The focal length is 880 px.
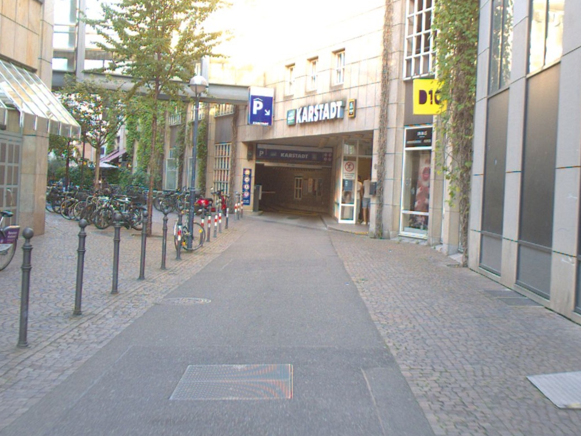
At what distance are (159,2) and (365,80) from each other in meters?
7.55

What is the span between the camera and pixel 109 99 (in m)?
33.1

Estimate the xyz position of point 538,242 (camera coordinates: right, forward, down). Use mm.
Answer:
(3472, 12287, 334)

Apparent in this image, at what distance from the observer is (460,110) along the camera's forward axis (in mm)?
17743

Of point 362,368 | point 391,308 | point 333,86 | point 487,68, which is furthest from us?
point 333,86

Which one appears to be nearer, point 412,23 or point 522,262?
point 522,262

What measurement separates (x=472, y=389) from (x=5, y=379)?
12.1 feet

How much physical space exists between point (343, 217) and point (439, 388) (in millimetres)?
26727

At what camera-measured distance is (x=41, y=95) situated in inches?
790

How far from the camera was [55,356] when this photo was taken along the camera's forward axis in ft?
26.9

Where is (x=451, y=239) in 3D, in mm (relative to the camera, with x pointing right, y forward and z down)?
(3804, 20817, 490)

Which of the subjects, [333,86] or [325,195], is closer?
[333,86]

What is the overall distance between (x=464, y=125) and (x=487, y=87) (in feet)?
5.21

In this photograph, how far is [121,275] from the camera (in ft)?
48.9

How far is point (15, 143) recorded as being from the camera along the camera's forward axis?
21.1 metres

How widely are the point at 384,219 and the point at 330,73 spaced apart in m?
6.76

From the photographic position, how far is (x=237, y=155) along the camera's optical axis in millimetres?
41581

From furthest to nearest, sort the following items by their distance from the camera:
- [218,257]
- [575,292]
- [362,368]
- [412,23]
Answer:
[412,23] > [218,257] > [575,292] > [362,368]

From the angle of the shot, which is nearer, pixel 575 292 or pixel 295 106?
pixel 575 292

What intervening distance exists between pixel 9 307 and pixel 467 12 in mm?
10913

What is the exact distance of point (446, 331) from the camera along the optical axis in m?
9.49

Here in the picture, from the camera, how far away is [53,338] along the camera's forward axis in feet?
29.2

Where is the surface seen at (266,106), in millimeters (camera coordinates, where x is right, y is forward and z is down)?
(-977, 36617, -4407)
